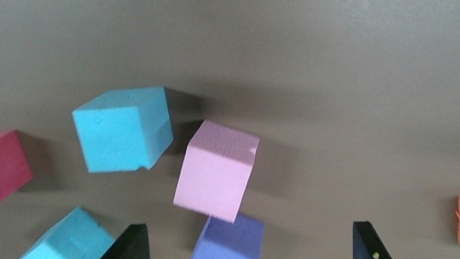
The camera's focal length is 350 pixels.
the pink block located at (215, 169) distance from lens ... 30 cm
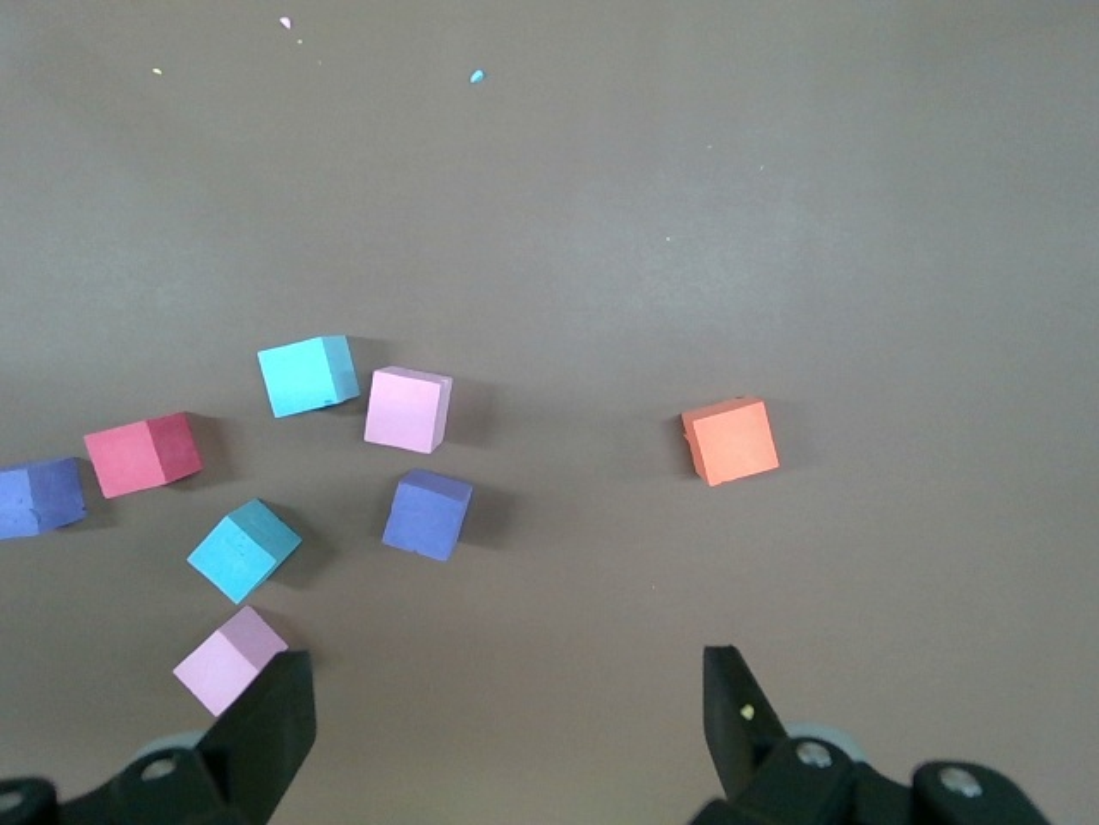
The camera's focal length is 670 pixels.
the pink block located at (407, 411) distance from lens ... 57 cm
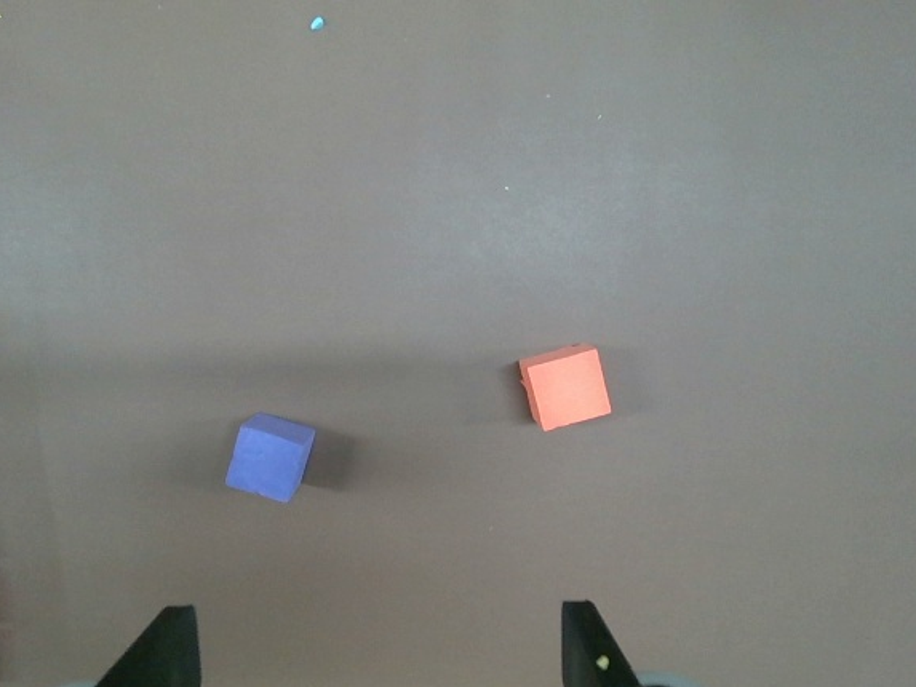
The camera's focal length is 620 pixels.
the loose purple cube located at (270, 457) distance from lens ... 56 cm
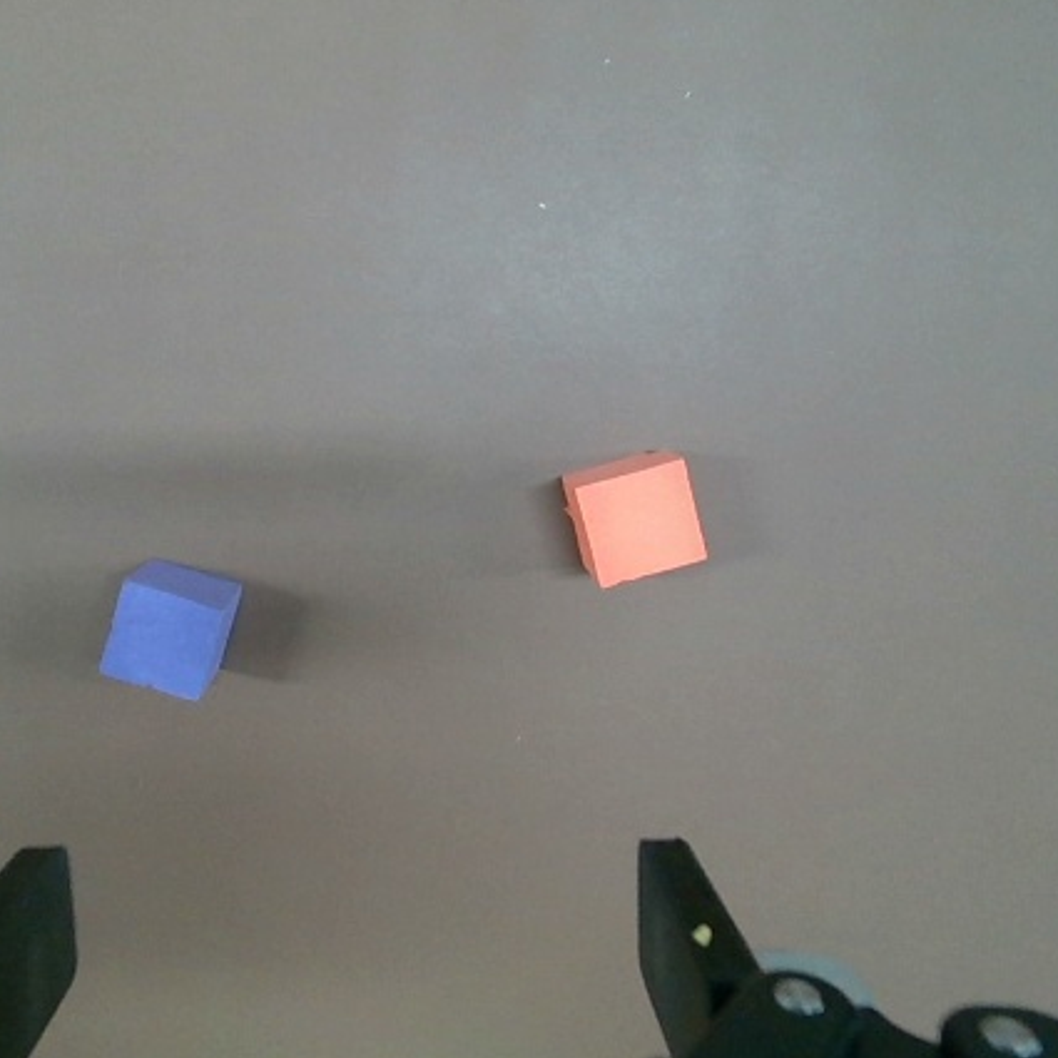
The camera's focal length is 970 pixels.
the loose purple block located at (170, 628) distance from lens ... 55 cm
